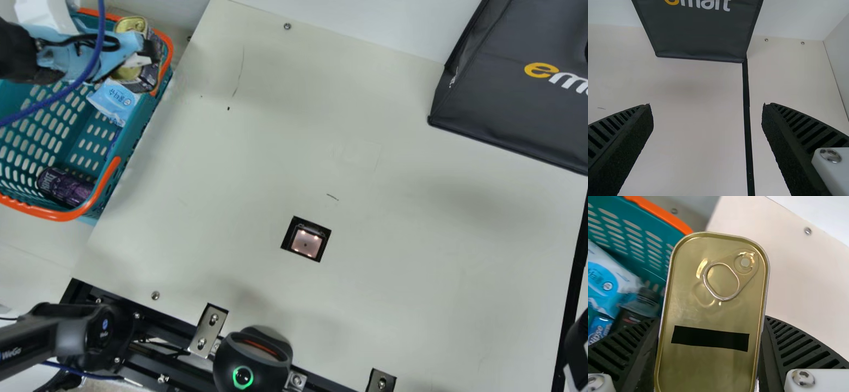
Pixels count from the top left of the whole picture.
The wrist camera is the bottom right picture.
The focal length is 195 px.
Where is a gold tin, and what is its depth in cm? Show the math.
Pixel: (705, 382)
Edge pixels: (661, 319), (761, 331)
Span in pixels = √((761 − 661)² + (331 − 319)²) = 101 px
True span ≈ 5.8 cm
Depth = focal length × true span ÷ span in pixels = 195 × 5.8 ÷ 101 = 11.2 cm
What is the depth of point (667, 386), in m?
0.109
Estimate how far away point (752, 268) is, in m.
0.116
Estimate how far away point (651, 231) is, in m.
0.276
